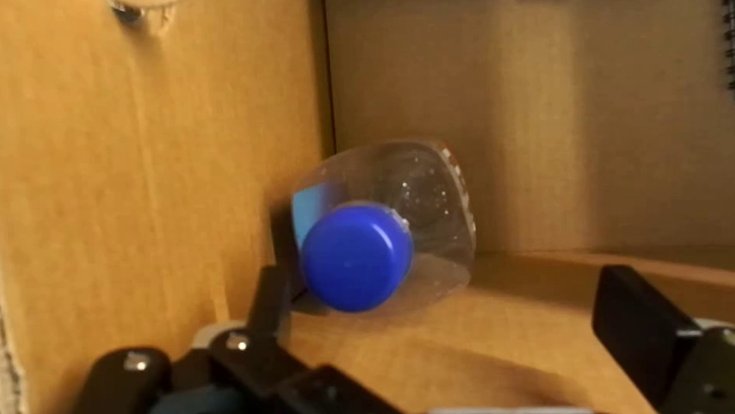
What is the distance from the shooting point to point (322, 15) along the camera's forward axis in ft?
1.07

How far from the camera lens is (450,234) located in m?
0.22

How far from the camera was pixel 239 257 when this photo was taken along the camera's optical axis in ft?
0.64

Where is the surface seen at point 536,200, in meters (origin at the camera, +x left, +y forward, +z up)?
(-0.094, 0.324, 0.004)

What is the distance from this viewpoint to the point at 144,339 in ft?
0.45

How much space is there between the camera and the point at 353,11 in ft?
1.07

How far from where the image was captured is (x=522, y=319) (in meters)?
0.21

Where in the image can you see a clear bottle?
(358, 258)

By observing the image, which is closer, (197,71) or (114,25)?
(114,25)

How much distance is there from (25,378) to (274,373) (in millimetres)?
45

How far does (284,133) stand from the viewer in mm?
252

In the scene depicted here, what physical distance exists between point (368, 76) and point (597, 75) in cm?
12.3

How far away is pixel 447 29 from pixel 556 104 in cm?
7.2

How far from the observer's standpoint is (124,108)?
0.451 ft

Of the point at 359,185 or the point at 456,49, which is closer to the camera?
the point at 359,185

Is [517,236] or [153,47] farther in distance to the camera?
[517,236]

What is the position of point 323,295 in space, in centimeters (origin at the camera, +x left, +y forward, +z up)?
(1.4, 17.3, -2.7)

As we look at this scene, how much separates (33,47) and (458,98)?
24.7 centimetres
